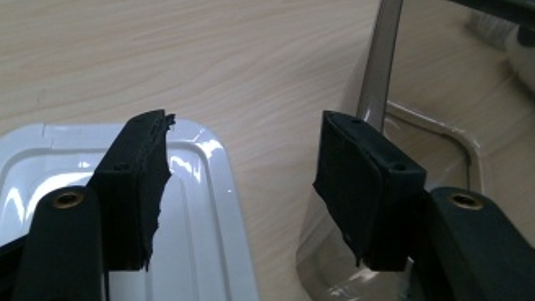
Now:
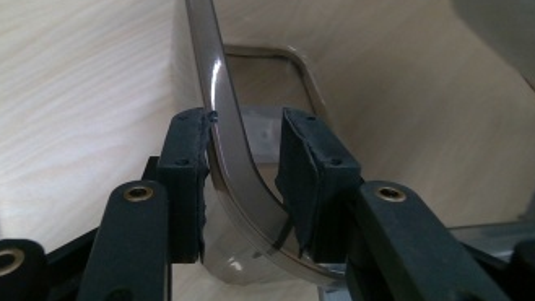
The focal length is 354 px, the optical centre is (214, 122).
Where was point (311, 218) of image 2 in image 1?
on the gripper
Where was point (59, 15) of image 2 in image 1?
[272, 45]
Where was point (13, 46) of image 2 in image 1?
[240, 65]
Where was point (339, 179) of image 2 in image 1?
on the gripper
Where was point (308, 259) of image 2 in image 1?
on the gripper
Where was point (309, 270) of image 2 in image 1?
on the gripper
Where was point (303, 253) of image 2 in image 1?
on the gripper
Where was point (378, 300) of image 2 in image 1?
on the gripper
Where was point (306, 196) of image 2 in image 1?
on the gripper
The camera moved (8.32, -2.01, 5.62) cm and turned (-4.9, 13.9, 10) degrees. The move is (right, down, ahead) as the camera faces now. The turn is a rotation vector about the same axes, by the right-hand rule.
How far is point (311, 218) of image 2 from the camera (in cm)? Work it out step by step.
In image 1: it moves with the camera, so can't triangulate
Estimated depth ≈ 7.6 cm
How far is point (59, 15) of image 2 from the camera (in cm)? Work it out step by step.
In image 1: (272, 45)
Lens distortion: small
Without the rotation = (272, 45) rotated by (4.9, -13.9, -10) degrees = (169, 12)
Parallax in x = 169 - 59 = 110 px
Pixels from centre = 169 - 214 = -45 px
Depth = (focal length * move right - pixels from centre * move ahead) / parallax = (354 * 8.32 - (-45) * 5.62) / 110 = (2945.28 - (-252.9)) / 110 = 3198.18 / 110 = 29.1 cm
